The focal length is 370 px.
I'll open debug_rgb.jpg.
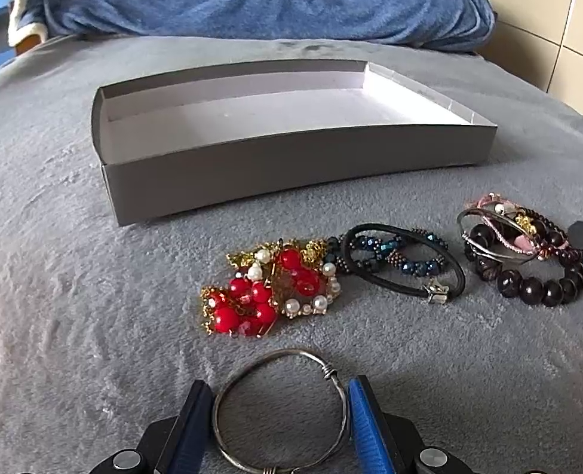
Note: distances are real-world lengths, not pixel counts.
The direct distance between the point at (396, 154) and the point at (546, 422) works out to 18.0 cm.
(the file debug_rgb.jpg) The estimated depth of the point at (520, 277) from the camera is 16.0 cm.
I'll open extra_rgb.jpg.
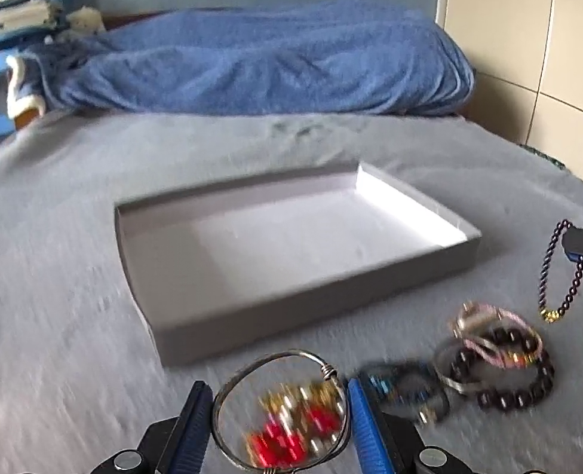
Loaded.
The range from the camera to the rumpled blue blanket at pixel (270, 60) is 95.9 cm.
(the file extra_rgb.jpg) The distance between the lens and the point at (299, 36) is 105.2 cm.
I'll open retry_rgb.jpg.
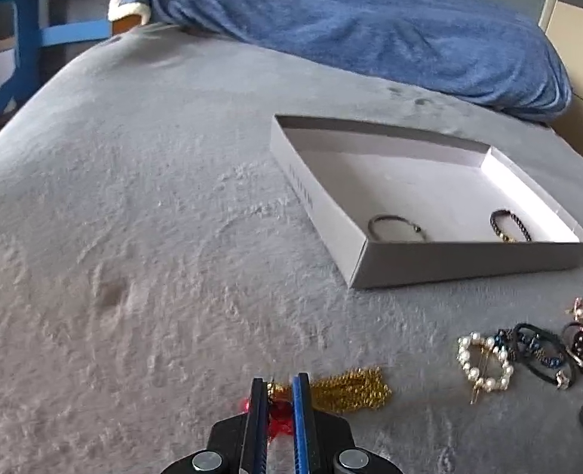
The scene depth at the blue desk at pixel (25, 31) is 119.2 cm.
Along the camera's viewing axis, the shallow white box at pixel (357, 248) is 19.7 cm out.
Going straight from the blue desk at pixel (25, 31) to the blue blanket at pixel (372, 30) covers 153.1 cm.
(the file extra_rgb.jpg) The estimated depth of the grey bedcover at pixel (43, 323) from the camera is 22.8 cm.
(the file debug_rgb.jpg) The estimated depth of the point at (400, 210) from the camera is 21.0 cm.
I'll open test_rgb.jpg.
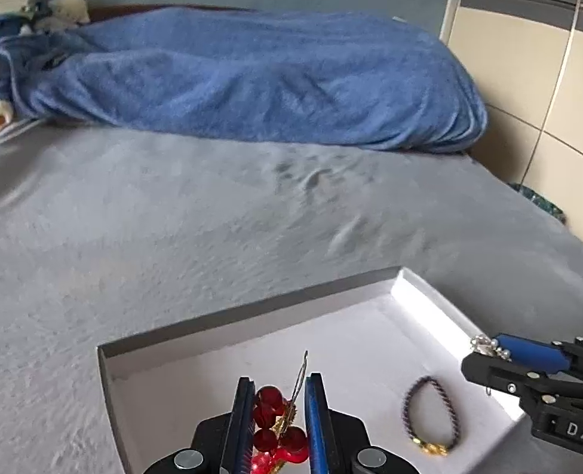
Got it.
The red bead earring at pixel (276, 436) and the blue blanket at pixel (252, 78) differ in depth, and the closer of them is the red bead earring.
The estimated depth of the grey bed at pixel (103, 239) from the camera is 38.2 cm.
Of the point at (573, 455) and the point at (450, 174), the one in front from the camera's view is the point at (573, 455).
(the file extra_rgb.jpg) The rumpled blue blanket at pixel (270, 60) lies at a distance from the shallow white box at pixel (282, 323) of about 92.2 cm.
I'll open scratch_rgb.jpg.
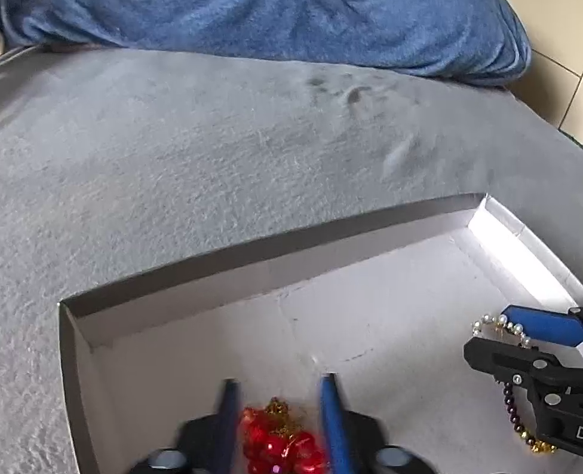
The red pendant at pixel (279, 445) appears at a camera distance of 12.4 cm.
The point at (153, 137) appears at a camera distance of 32.5 cm.
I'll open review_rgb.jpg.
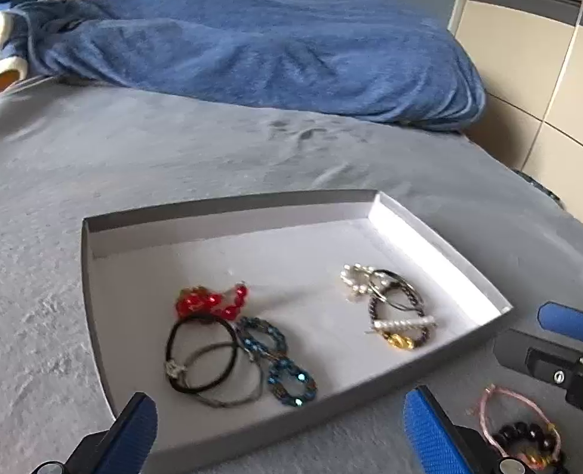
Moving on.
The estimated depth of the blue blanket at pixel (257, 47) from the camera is 85.5 cm.
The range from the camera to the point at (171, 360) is 18.7 cm.
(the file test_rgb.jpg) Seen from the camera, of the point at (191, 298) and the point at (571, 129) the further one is the point at (571, 129).
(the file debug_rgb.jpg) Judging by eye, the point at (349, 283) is 15.9 cm from the camera.
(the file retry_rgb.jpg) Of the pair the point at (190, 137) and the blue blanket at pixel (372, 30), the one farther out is the blue blanket at pixel (372, 30).
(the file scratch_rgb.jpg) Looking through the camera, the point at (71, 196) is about 24.4 cm away.
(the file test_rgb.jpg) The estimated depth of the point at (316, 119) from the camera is 88.8 cm.
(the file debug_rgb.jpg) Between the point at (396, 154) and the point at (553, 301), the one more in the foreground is the point at (553, 301).
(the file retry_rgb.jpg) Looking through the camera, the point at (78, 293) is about 17.3 cm away.
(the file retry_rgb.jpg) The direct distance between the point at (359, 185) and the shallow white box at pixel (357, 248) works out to 13.4 cm.
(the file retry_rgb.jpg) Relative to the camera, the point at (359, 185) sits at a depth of 31.8 cm.
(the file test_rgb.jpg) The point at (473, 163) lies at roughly 101.3 cm from the camera.
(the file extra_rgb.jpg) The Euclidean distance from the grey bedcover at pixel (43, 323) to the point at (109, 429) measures 11.7 cm.
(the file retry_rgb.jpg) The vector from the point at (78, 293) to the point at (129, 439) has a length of 8.9 cm.
